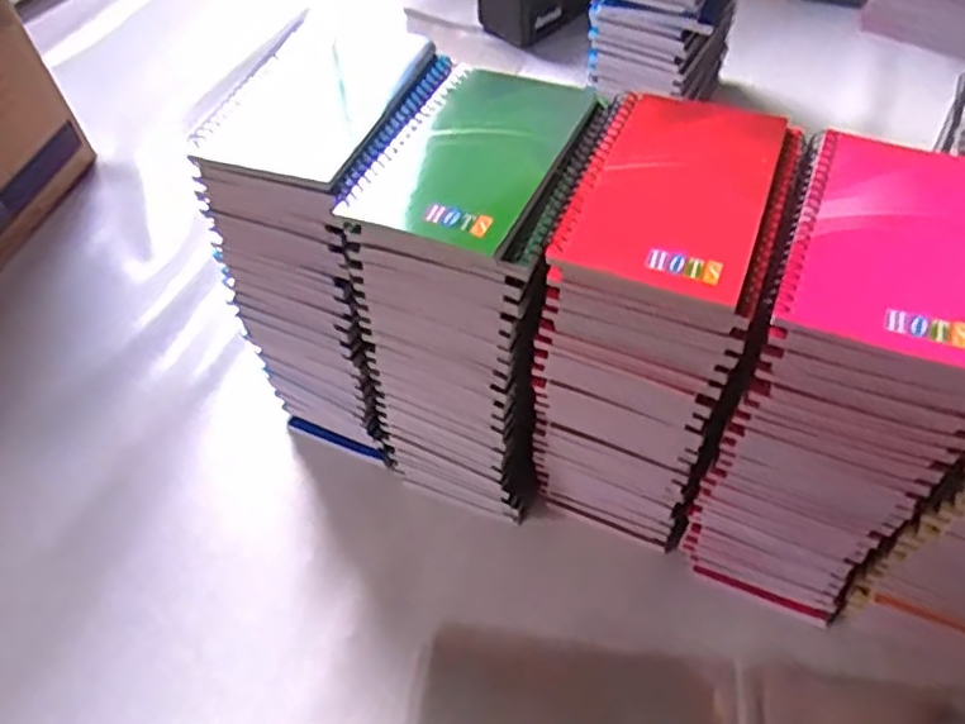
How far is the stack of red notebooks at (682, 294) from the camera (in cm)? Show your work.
Edges: (700, 101), (579, 518)
True size ≈ 24.9 cm
Size in pixels = √((700 - 579)² + (518 - 101)²) = 434 px
Focal length ≈ 790 px
Distance from the camera = focal length × true size / size in pixels = 790 × 24.9 / 434 = 45.3 cm
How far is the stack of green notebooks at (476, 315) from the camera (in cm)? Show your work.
Edges: (494, 71), (410, 485)
True size ≈ 25.0 cm
Size in pixels = √((494 - 410)² + (485 - 71)²) = 422 px
Distance from the camera = focal length × true size / size in pixels = 790 × 25.0 / 422 = 46.8 cm
